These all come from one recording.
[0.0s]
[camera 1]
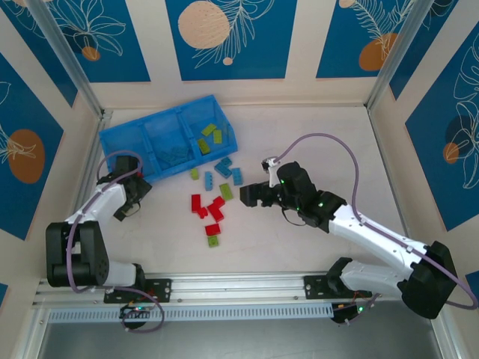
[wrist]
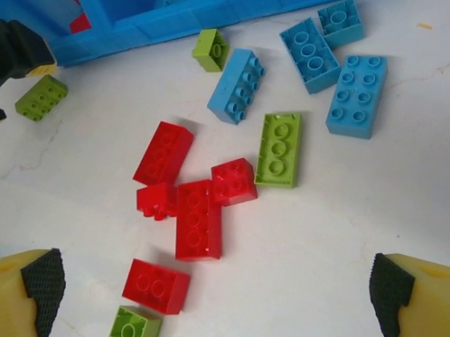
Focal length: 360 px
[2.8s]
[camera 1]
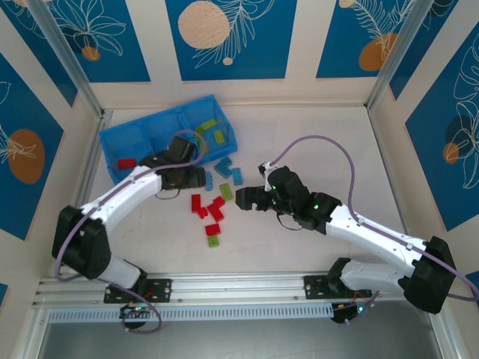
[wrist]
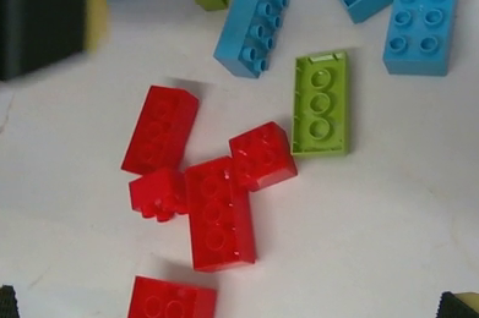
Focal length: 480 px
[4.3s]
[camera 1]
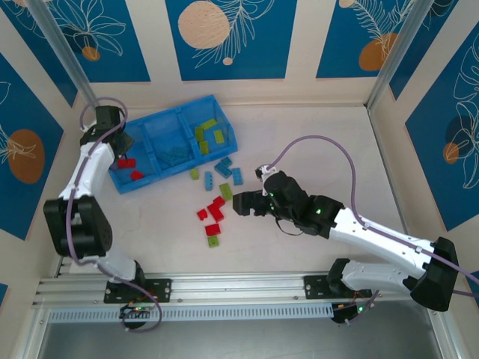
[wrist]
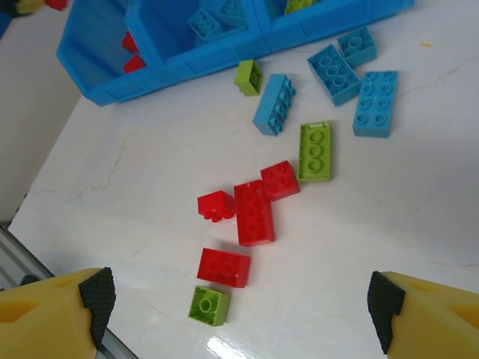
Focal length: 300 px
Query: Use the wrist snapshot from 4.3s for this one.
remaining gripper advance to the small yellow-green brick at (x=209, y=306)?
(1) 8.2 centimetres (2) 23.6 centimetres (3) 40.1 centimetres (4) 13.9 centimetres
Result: 4
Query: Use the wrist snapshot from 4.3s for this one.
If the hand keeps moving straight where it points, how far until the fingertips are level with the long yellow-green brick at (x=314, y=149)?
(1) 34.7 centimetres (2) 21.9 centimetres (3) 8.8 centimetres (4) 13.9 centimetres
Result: 2
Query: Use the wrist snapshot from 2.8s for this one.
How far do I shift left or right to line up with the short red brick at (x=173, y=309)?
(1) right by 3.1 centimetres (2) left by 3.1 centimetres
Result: 2
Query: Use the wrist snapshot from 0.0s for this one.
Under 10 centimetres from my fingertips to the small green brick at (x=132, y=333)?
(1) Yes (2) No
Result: 2
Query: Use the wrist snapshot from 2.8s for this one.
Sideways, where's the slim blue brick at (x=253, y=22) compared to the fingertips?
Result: Right by 1.6 centimetres.
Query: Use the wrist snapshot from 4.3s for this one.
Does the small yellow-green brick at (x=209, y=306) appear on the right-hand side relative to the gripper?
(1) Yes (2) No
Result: 2
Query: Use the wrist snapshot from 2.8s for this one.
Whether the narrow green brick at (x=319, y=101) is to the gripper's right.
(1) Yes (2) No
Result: 1
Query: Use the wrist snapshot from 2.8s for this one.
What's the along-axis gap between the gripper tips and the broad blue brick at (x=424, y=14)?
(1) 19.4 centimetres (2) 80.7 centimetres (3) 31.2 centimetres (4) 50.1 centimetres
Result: 1
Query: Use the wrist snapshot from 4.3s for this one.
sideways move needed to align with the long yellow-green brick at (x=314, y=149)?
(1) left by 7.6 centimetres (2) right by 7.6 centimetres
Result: 2
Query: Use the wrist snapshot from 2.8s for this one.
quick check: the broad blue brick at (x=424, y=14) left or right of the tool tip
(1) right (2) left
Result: 1
